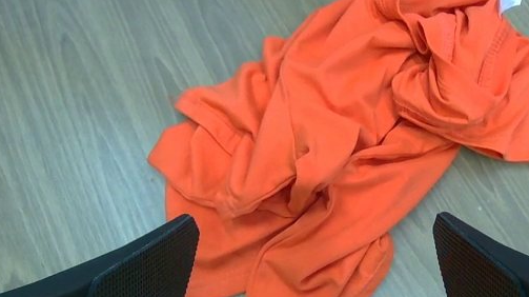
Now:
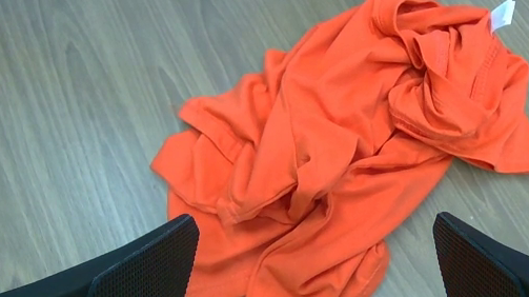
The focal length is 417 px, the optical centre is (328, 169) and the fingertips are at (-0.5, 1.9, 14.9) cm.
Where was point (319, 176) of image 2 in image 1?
[318, 167]
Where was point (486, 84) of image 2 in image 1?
[494, 69]
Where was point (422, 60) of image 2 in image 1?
[426, 45]
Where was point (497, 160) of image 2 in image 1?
[507, 148]
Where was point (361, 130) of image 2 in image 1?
[363, 118]
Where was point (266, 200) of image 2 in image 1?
[265, 193]
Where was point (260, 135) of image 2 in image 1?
[258, 126]
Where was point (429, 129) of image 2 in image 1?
[434, 116]
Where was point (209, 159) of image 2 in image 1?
[207, 151]
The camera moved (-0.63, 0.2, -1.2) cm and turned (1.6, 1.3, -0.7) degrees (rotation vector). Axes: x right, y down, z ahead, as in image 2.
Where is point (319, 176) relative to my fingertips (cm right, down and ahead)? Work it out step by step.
Match in image 1: (318, 167)
Lens distortion: small, but the parallax is too slight for a reliable depth
Estimated depth: about 29.4 cm
Right of the camera = (x - centre x) * depth / focal length = (319 - 328) * 29.4 / 417 = -0.6 cm
Down from the camera = (y - centre y) * depth / focal length = (176 - 169) * 29.4 / 417 = 0.5 cm
From the fingertips = (right, down, depth) - fingertips = (-0.6, 0.5, 29.4) - (-0.5, 1.9, 14.9) = (-0.1, -1.4, 14.5) cm
If I closed now, would that point be between the fingertips? no
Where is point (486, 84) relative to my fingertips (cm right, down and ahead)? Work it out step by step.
Match in image 1: (494, 69)
Lens distortion: small
With the camera's turn undone = (494, 69) rotated by (-1.6, -1.3, 0.7) degrees = (483, 84)
Shift in x = 483 - 486 = -3 px, too small to triangulate
Estimated depth: about 35.8 cm
Right of the camera = (x - centre x) * depth / focal length = (486 - 328) * 35.8 / 417 = 13.6 cm
Down from the camera = (y - centre y) * depth / focal length = (84 - 169) * 35.8 / 417 = -7.3 cm
From the fingertips = (right, down, depth) - fingertips = (13.6, -7.3, 35.8) - (-0.5, 1.9, 14.9) = (14.1, -9.2, 20.9) cm
If I closed now, would that point be between the fingertips? no
